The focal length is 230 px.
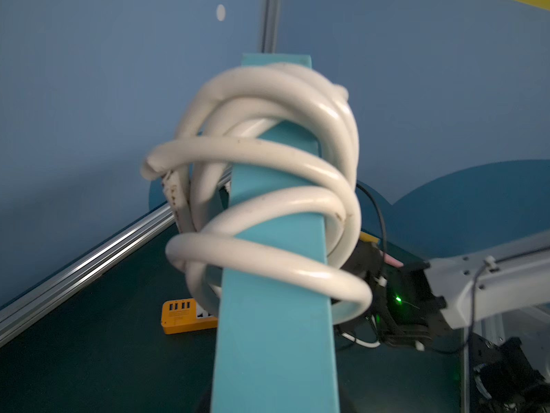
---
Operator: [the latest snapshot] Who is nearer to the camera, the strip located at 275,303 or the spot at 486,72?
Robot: The strip located at 275,303.
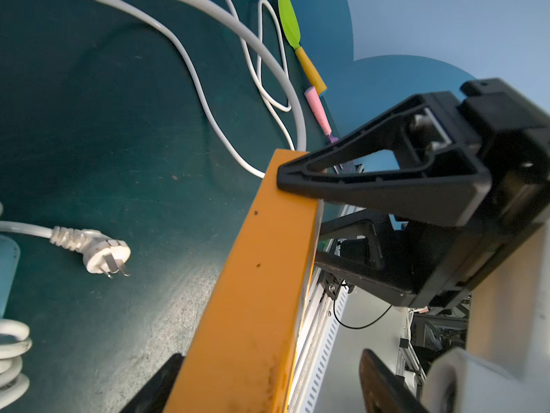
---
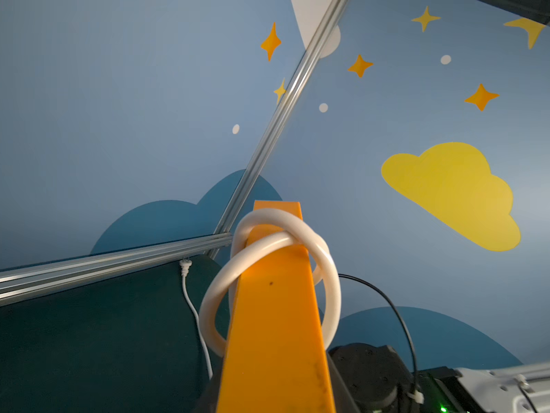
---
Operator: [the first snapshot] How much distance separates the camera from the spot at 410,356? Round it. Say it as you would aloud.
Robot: Forty-five centimetres.
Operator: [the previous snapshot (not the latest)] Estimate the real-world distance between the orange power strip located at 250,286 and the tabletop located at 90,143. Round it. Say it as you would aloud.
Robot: Twenty-two centimetres.
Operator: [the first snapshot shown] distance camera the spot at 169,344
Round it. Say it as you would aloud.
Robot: Forty centimetres.
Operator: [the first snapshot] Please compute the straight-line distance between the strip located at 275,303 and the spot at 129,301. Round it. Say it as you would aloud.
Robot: Forty-nine centimetres.
